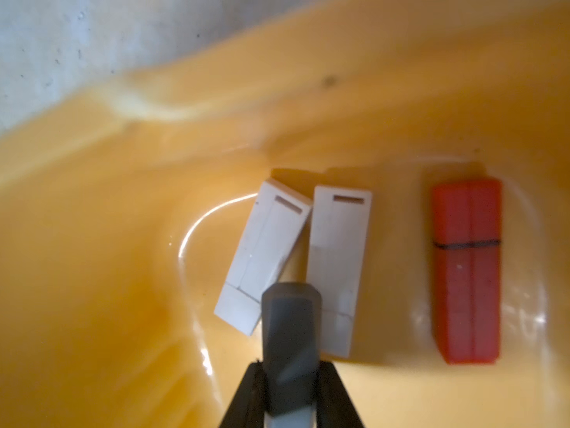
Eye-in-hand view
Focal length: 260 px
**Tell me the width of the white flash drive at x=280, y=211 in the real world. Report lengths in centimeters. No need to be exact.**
Approx. 2 cm

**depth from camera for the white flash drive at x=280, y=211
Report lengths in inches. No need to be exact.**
Approx. 4 in

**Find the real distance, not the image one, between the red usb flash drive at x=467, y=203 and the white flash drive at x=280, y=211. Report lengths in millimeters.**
Approx. 55 mm

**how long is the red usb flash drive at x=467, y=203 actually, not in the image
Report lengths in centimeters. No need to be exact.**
Approx. 5 cm

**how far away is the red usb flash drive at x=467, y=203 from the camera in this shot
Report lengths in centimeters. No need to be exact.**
Approx. 7 cm

